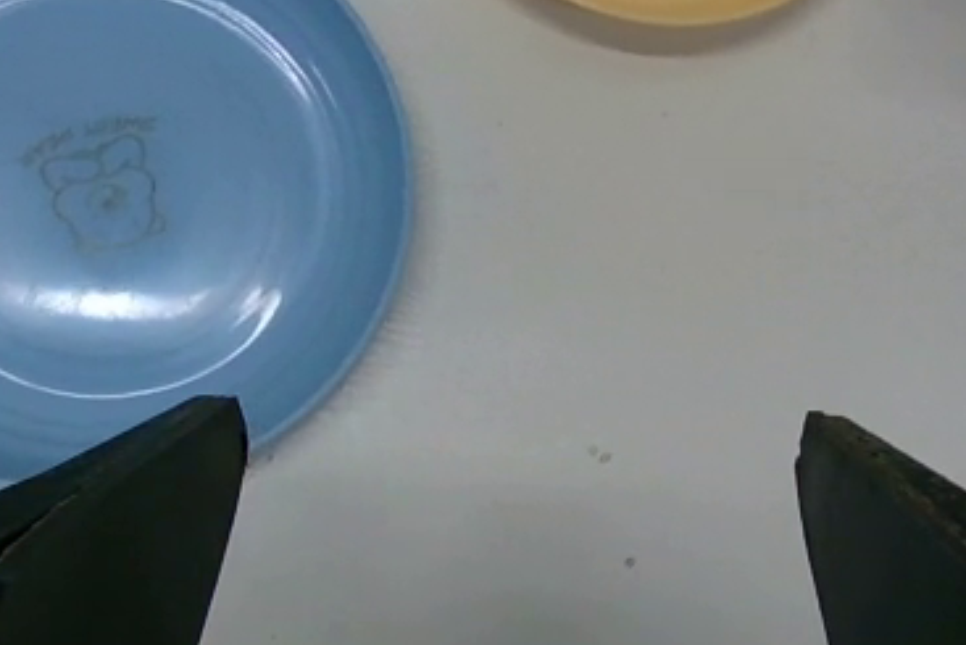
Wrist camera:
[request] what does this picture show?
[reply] a blue plate with a faded bear drawing sits on a white surface, with the edge of something yellow at the top and two dark gripper fingers at the bottom.
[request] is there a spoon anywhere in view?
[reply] no, there's no spoon in view.
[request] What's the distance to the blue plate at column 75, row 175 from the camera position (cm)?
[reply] I'd say 33.8 cm.
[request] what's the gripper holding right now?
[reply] it isn't holding anything, its fingers are wide open.
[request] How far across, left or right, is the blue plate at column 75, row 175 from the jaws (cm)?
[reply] Looks like 15.3 cm left.
